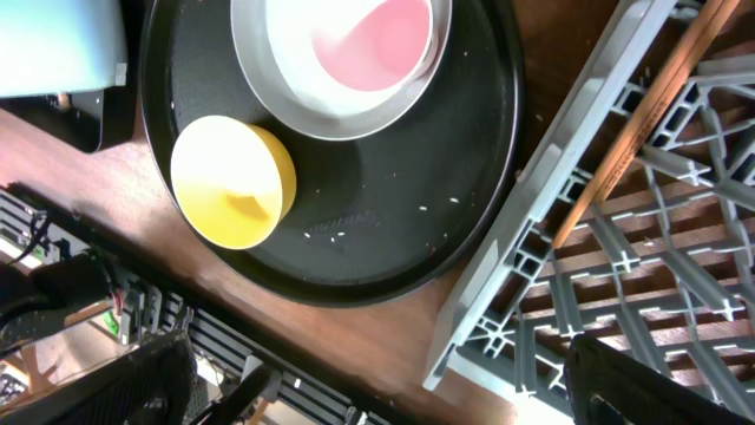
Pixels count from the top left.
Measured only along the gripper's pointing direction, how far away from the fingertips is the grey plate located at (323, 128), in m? 0.260
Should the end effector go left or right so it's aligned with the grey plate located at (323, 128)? left
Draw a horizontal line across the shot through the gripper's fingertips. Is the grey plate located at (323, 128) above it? yes
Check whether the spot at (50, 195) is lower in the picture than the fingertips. no
